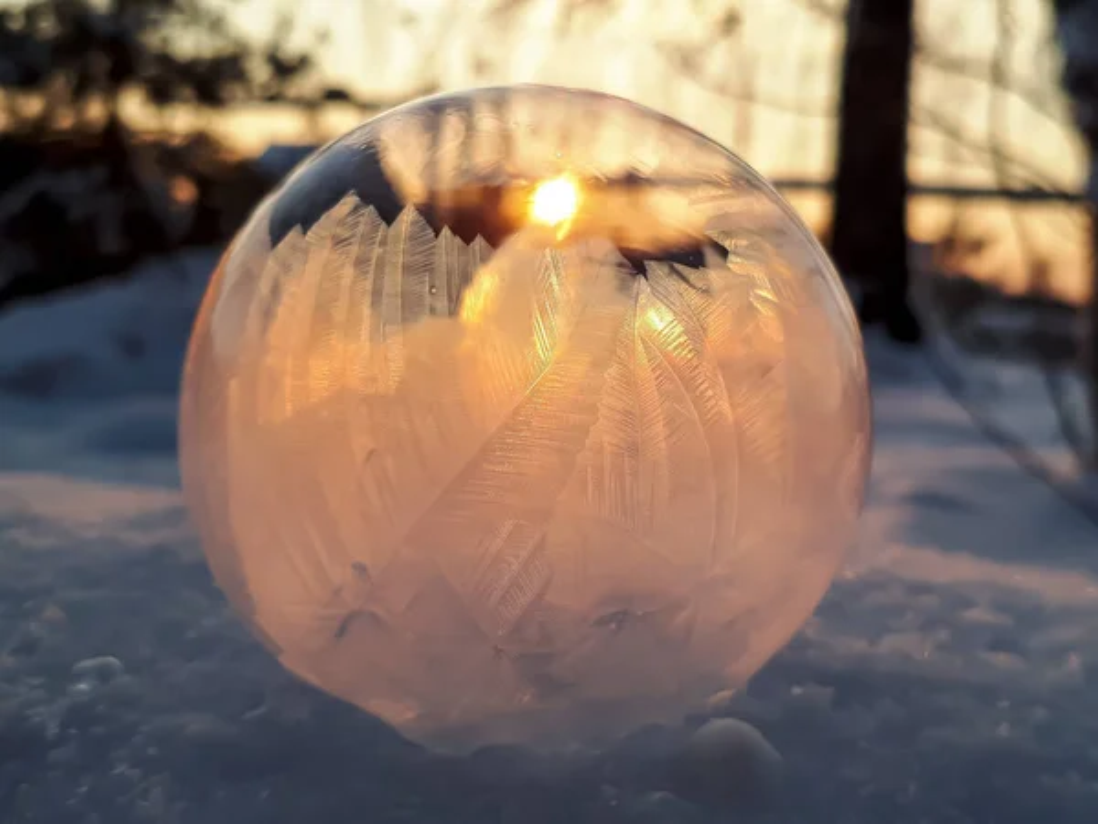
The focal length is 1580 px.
What's the depth of the spot at pixel (593, 550) in this frame?
179mm
At what distance from the camera does the round ice sphere appear?
179mm
Quick one: depth of the spot at pixel (535, 420)?
178mm
If you measured straight from the spot at pixel (593, 550) to the round ice sphere @ (522, 416) with a ruler, what would you get?
17mm
Give me the range from the camera to the spot at pixel (244, 398).
187mm
